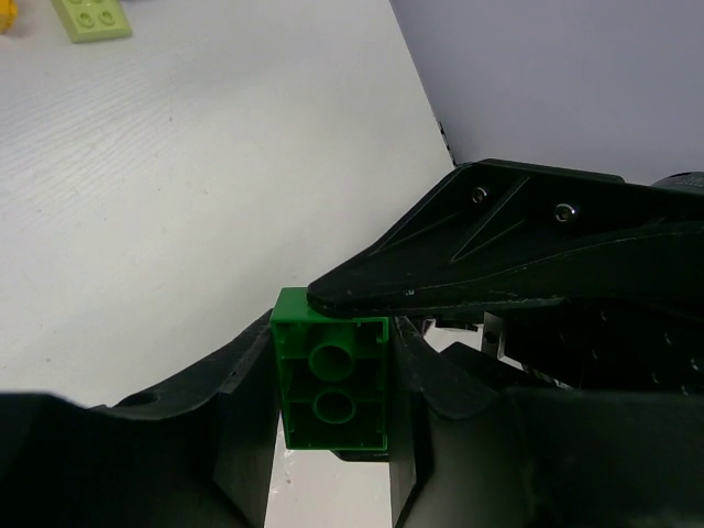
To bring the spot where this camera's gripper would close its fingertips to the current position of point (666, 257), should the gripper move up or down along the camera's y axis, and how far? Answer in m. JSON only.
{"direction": "up", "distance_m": 0.020}

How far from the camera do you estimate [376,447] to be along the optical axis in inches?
5.24

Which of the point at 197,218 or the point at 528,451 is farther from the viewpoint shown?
the point at 197,218

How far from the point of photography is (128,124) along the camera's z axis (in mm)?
345

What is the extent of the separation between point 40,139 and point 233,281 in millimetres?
188

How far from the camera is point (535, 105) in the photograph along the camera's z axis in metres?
0.624

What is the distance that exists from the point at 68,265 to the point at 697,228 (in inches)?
14.17

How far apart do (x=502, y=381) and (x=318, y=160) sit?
0.386m

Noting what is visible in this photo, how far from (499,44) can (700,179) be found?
48.6 cm

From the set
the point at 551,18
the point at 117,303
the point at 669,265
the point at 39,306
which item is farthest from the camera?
the point at 551,18

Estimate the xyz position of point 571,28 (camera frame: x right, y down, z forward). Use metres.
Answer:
(0.284, -0.308, 0.539)

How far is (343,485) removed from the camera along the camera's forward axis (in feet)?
1.706

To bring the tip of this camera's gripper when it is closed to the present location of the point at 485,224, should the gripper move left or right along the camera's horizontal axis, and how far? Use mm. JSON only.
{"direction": "right", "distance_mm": 46}

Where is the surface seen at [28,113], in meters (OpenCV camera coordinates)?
(-0.224, -0.110, 0.297)

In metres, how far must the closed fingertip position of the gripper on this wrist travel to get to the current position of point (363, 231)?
0.408

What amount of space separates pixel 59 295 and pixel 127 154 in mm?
121

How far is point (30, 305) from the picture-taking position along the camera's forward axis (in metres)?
0.298

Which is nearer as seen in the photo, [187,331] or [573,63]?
[187,331]

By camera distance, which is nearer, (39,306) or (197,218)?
(39,306)

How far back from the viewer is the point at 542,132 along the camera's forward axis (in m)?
0.645

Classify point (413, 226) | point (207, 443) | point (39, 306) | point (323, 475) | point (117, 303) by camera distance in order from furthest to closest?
point (323, 475), point (117, 303), point (39, 306), point (413, 226), point (207, 443)

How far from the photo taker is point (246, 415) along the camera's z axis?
9.1 cm

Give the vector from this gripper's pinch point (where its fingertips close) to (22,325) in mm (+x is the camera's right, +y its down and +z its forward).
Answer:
(-220, 21, 145)

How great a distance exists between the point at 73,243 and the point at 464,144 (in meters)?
0.607

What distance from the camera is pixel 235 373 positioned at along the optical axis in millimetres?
90

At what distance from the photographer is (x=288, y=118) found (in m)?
0.464

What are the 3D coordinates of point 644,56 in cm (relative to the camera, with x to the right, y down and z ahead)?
(36.2, -26.1, 51.8)
